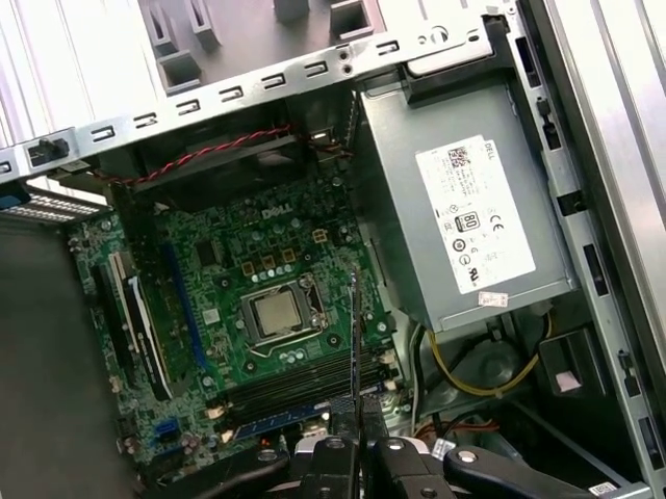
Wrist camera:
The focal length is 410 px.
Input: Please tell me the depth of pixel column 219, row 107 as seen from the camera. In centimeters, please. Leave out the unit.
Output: 20.3
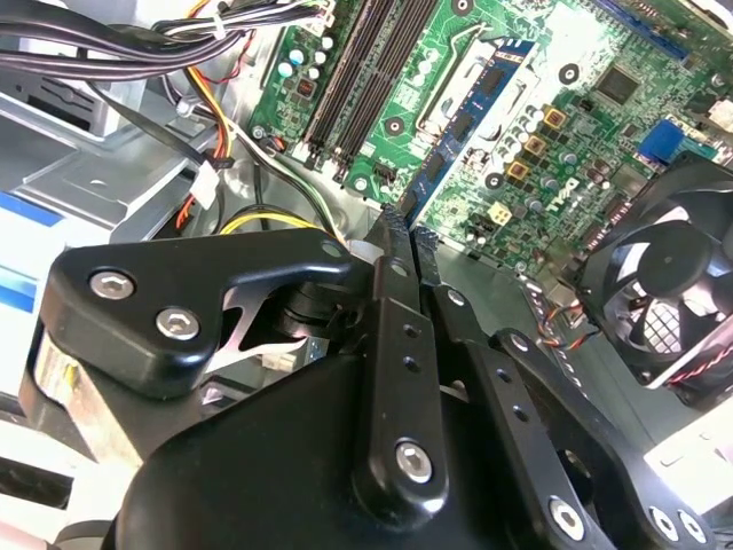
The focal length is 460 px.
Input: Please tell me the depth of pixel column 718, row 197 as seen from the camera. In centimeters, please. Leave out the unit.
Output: 20.7
